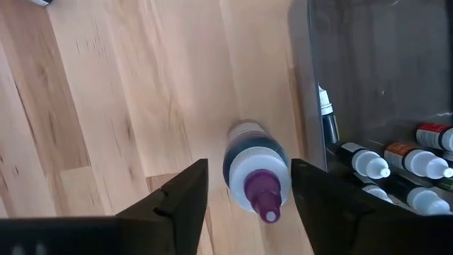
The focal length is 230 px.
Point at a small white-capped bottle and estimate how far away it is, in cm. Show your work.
Position in the image: (434, 134)
Opposite edges: (433, 148), (436, 124)
Size in the image = √((436 - 433)² + (148 - 124)²) = 24 px
Physical size ≈ 1.8 cm
Distance = focal length · physical size / size in the image = 230 · 1.8 / 24 = 17.2 cm
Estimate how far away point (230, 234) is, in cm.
20.1
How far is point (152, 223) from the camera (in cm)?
4.7
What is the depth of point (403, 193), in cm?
17.0
